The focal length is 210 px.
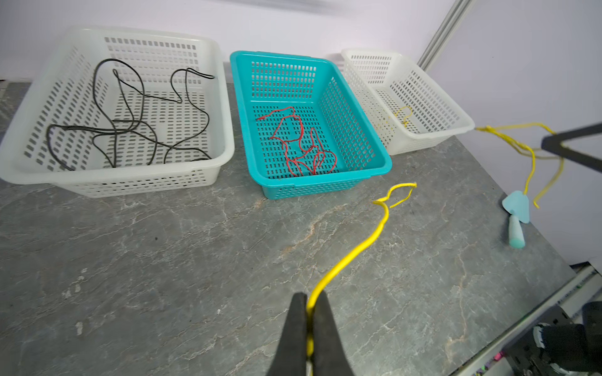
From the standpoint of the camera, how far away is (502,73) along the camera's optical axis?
2.042 ft

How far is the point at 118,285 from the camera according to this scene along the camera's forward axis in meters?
0.29

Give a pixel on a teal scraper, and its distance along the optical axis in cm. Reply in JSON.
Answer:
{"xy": [516, 208], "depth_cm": 55.9}

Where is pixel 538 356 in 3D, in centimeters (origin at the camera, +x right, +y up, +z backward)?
(40.2, -27.6, -36.3)

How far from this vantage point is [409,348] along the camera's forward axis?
0.33 metres

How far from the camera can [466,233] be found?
48.8cm

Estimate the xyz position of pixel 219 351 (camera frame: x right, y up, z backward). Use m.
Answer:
(-0.114, -0.206, -0.280)

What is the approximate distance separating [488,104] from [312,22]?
23.21 inches

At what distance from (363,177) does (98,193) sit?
416 mm

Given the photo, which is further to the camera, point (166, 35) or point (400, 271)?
point (166, 35)

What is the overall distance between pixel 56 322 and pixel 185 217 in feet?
0.58

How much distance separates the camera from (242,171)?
0.43m

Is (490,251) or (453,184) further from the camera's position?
(453,184)

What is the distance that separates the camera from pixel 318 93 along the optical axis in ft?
1.93

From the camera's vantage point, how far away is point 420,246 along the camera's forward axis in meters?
0.44

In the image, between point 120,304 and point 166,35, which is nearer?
point 120,304

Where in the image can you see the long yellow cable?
[352, 257]

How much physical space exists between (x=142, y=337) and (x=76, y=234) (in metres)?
0.18

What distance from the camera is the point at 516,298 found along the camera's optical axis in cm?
42.8

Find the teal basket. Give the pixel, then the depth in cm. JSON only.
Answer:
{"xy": [313, 182], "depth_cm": 32.9}
